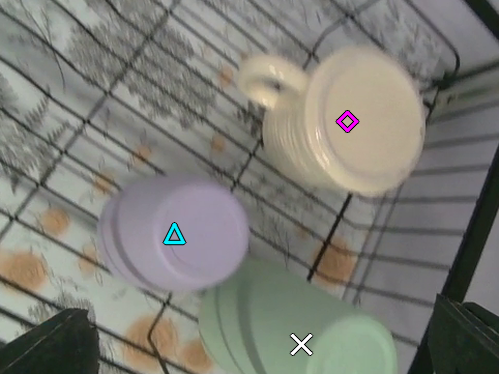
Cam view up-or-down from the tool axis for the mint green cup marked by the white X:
down
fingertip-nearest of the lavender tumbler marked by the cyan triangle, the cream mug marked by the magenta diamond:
the lavender tumbler
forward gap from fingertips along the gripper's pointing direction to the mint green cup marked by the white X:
0.101m
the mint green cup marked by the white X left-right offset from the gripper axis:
0.015m to the right
